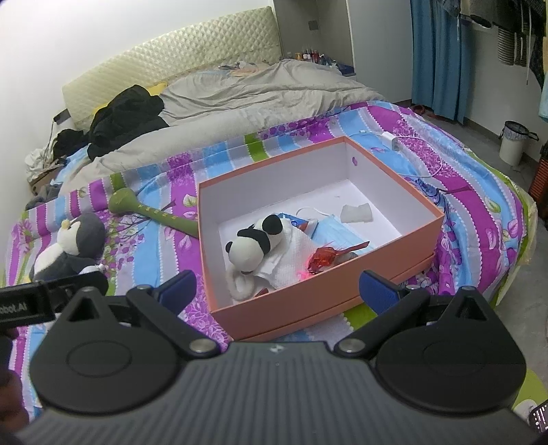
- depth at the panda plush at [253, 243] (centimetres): 40.5
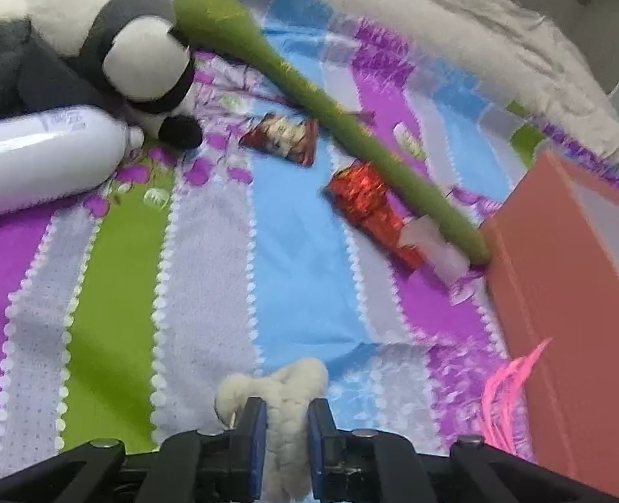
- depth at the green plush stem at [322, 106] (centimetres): 46.0
